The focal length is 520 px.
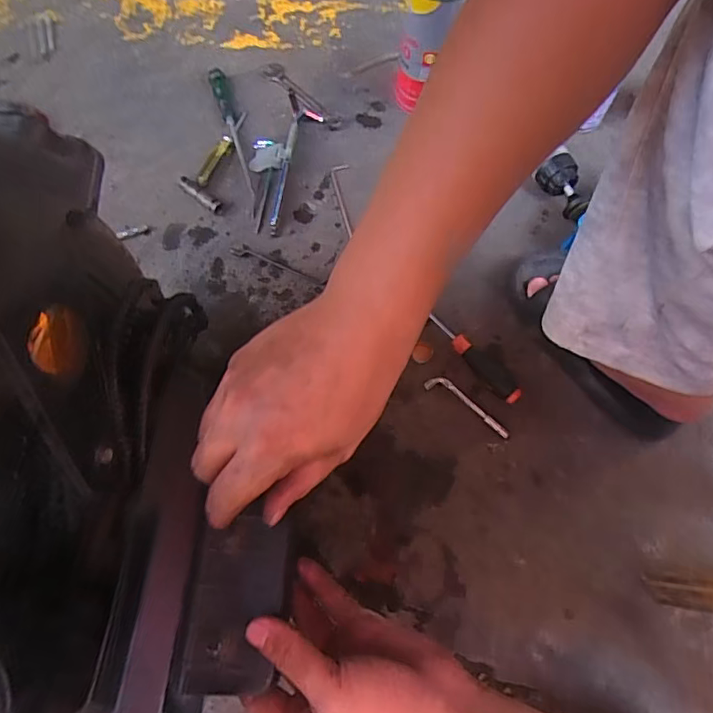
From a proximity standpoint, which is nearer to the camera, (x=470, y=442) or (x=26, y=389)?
(x=26, y=389)

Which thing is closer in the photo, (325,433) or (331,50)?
(325,433)

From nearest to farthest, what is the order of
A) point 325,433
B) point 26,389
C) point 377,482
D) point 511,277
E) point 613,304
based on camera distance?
point 325,433 < point 26,389 < point 613,304 < point 377,482 < point 511,277

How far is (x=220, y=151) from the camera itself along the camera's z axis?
0.759 metres

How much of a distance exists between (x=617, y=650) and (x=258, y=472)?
52.6 centimetres

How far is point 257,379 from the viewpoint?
258 mm

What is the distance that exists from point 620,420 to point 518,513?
0.176 metres

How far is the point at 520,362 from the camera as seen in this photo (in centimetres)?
67.1

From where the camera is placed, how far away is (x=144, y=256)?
28.29 inches

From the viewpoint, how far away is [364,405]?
0.872 feet

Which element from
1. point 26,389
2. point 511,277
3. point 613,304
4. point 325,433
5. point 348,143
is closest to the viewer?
point 325,433

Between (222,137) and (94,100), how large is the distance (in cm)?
23.2

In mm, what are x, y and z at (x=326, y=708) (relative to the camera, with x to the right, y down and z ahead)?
(-16, 183, 268)

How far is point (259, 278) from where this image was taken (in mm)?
712

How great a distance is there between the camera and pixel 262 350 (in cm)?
27.0

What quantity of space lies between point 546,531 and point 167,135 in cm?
76.3

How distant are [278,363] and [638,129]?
28.3 centimetres

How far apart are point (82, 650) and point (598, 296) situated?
19.40 inches

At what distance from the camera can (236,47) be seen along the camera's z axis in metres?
0.847

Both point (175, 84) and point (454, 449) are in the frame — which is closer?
point (454, 449)

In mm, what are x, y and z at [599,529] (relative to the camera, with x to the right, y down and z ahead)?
(284, 202, 604)

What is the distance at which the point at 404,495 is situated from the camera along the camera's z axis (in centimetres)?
62.6

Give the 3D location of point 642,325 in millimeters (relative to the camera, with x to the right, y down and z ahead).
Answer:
(271, -30, 490)
